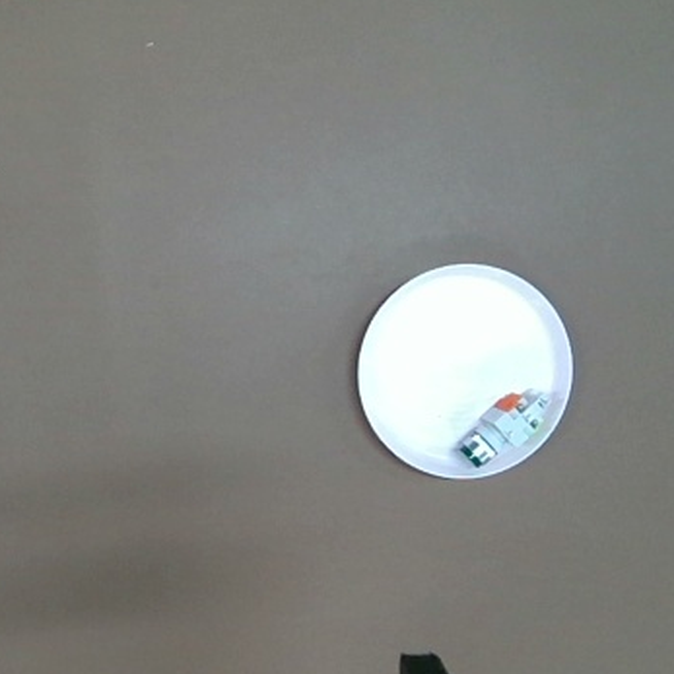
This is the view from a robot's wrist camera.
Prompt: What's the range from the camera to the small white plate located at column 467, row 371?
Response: approx. 65.5cm

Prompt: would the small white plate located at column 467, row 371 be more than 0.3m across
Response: no

